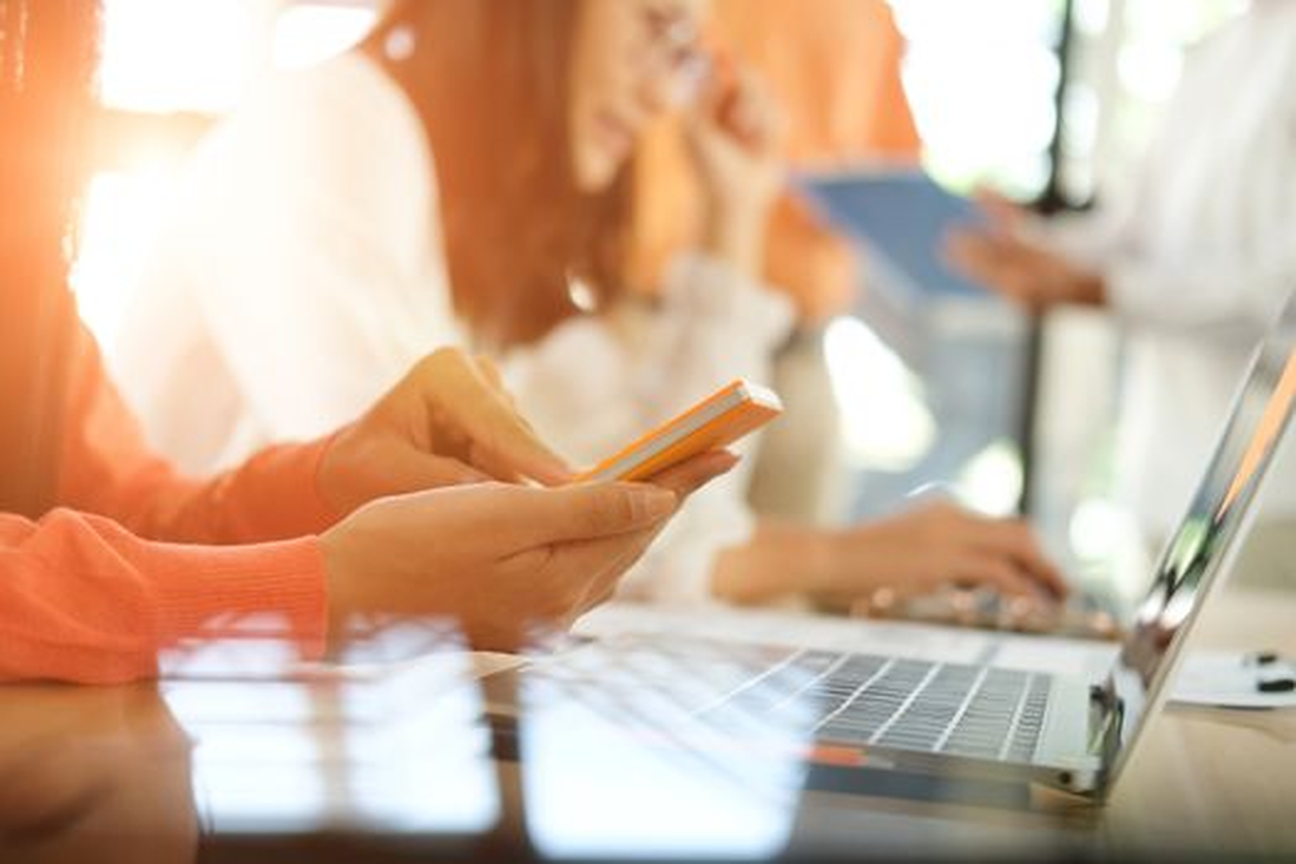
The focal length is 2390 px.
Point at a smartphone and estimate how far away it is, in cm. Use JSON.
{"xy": [692, 433], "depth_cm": 105.3}
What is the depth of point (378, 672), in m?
1.09
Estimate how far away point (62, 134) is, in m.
1.19
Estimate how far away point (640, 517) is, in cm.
106.5
